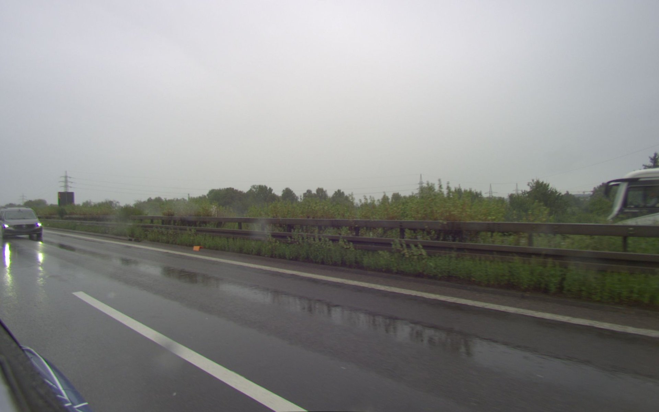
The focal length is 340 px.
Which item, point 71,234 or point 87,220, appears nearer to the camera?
point 71,234

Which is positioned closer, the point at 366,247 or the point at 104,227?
the point at 366,247

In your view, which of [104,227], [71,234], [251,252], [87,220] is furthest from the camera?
[87,220]

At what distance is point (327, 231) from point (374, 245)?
197 centimetres

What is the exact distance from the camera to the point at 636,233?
17.3 ft

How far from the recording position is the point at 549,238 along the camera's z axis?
23.7 ft

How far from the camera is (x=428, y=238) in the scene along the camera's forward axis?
29.3 feet

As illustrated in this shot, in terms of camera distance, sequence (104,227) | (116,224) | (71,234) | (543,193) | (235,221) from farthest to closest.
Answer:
(543,193) → (71,234) → (104,227) → (116,224) → (235,221)

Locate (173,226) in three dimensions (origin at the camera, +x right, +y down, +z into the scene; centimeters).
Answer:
(-721, 100, 1638)

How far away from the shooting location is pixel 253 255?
10922mm

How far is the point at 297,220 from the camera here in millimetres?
12449

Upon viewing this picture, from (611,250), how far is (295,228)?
8638 mm

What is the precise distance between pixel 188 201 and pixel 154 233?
298cm

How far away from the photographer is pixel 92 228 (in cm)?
2338

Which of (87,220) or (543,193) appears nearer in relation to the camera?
(87,220)

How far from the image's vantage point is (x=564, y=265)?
218 inches

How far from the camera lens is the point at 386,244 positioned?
800cm

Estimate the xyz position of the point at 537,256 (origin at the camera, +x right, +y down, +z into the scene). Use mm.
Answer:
(3682, 875, 5916)

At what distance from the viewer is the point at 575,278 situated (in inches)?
223

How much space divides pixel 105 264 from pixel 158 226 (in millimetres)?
9765

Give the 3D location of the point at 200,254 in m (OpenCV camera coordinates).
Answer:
(-4.21, 1.66, 11.65)

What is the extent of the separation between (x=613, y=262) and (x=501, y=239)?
1.92 metres

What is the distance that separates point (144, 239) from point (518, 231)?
643 inches
